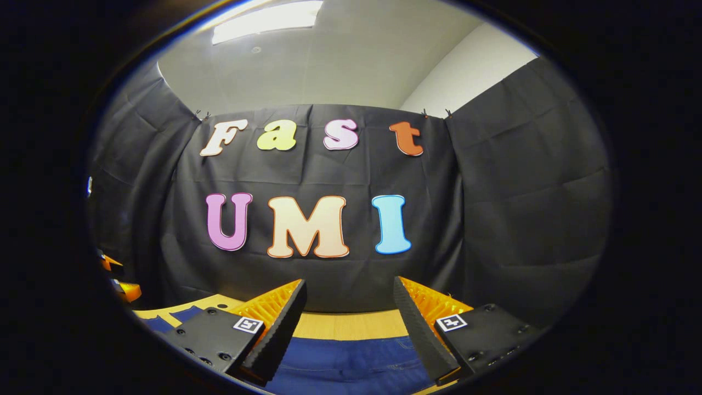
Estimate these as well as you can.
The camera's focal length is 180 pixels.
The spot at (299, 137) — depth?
89.6cm.
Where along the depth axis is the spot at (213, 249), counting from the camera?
Around 63.0cm.
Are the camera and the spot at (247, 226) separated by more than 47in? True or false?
False.
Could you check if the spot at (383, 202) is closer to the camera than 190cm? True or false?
True.
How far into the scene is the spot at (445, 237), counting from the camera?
85.2cm from the camera.
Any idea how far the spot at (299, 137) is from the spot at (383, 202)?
Looks like 61.1cm.
